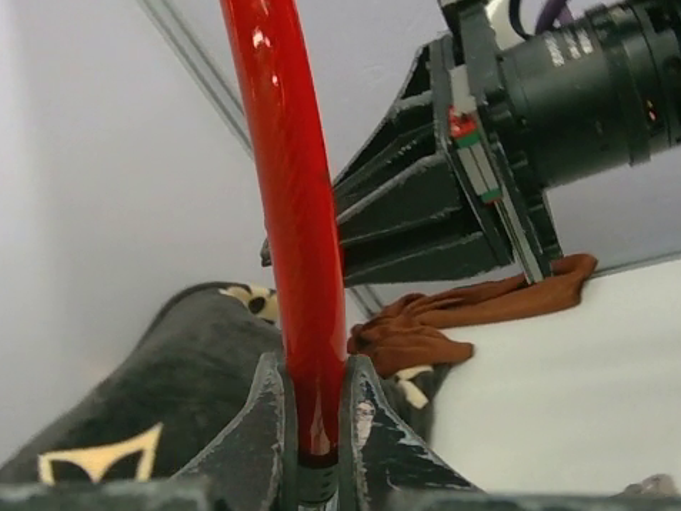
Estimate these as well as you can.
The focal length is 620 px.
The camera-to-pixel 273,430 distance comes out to 4 in.
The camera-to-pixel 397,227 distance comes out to 9 in.
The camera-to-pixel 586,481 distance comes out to 19 in.
